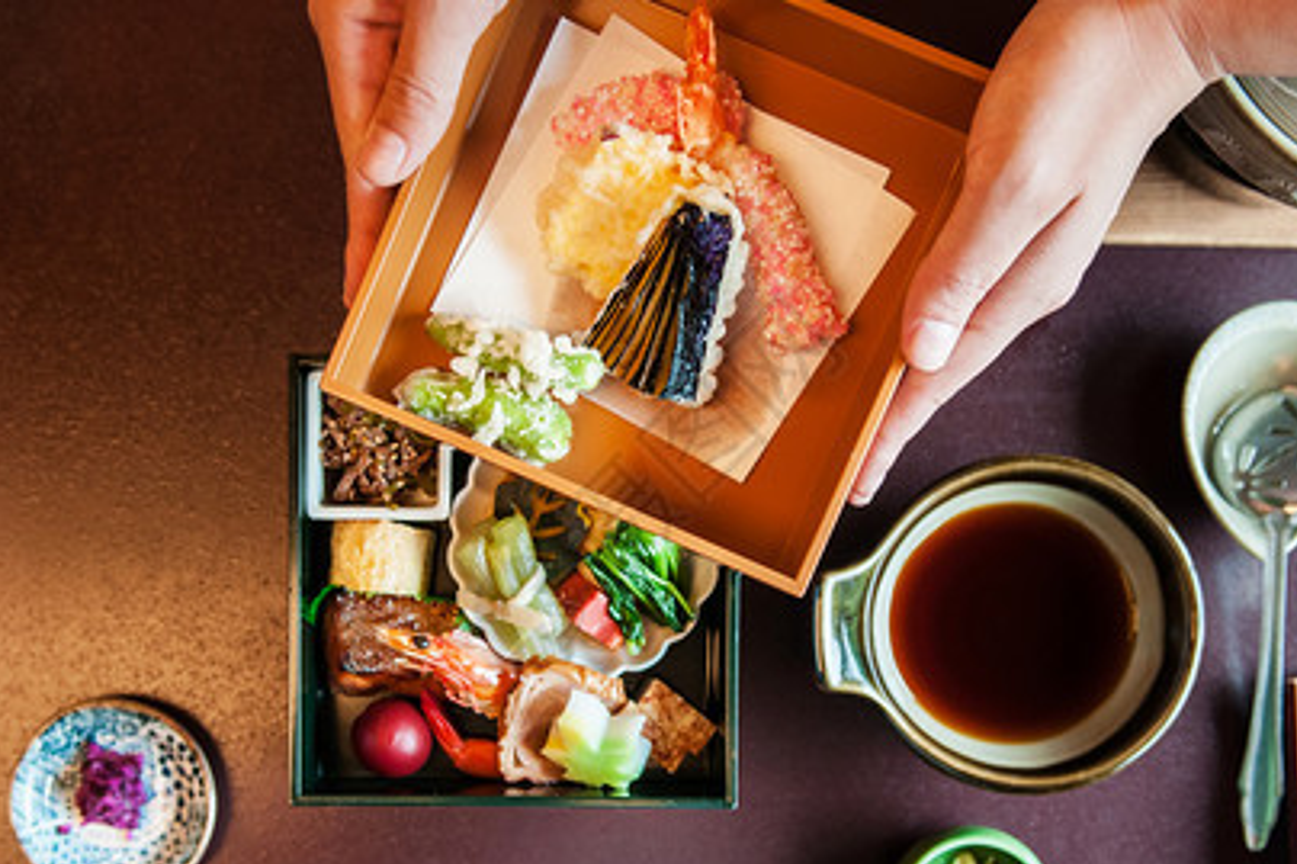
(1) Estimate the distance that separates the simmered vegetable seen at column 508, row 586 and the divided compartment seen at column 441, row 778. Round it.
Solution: 9 cm
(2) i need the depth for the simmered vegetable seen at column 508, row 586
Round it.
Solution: 65 cm
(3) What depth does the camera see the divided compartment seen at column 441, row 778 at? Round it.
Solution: 67 cm
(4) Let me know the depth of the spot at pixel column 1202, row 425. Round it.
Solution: 68 cm
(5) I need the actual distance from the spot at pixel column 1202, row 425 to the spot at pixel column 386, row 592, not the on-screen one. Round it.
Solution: 36 cm
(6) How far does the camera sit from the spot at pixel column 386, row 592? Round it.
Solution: 65 cm
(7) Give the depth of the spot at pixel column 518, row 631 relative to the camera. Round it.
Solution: 66 cm
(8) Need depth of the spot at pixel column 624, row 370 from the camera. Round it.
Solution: 60 cm
